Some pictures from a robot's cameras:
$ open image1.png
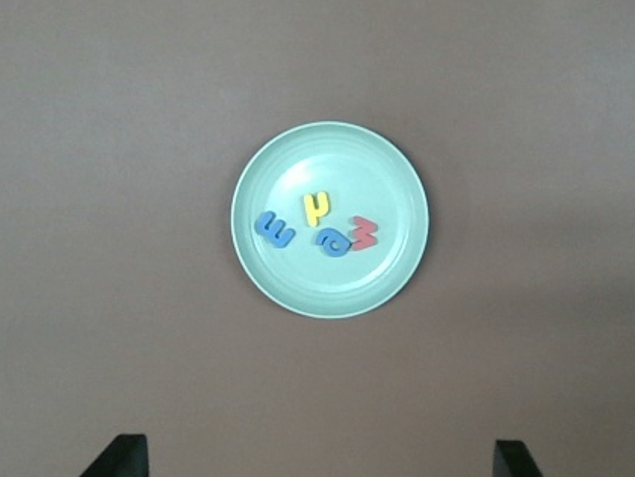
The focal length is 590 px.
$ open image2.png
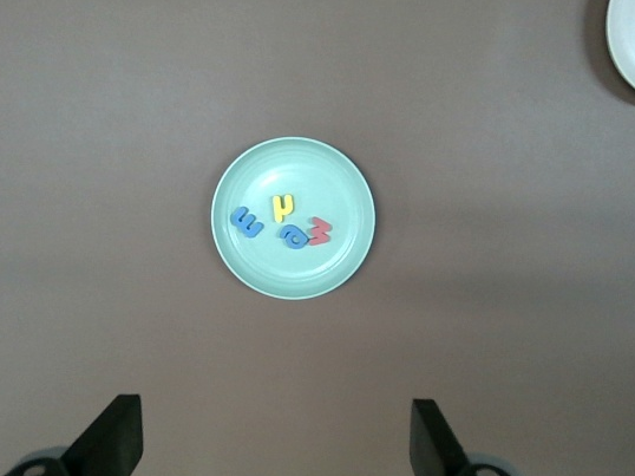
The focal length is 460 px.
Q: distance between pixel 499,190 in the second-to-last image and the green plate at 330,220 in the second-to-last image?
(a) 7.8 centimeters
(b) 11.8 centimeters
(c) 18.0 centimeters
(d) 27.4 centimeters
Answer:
c
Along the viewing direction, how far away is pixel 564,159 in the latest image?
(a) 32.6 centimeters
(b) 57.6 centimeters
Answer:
b
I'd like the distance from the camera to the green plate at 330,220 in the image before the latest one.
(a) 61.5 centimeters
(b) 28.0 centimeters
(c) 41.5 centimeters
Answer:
a
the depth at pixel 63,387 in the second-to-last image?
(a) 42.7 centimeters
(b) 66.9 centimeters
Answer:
b
